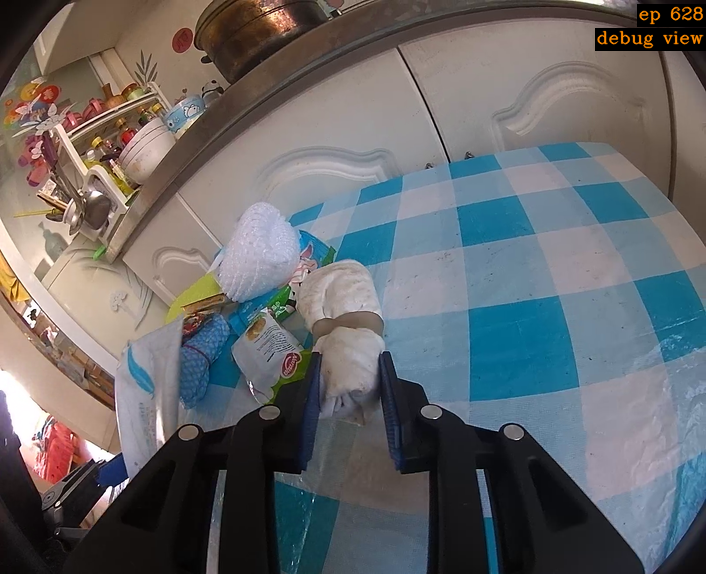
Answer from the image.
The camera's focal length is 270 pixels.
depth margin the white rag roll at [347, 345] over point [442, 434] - 50 mm
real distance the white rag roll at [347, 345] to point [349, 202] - 244 mm
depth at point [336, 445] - 129 mm
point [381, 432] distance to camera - 124 mm
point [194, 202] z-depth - 396 mm
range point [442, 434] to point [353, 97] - 323 mm
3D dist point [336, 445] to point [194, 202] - 449 mm
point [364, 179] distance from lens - 334 mm
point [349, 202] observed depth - 322 mm
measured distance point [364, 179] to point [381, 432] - 302 mm
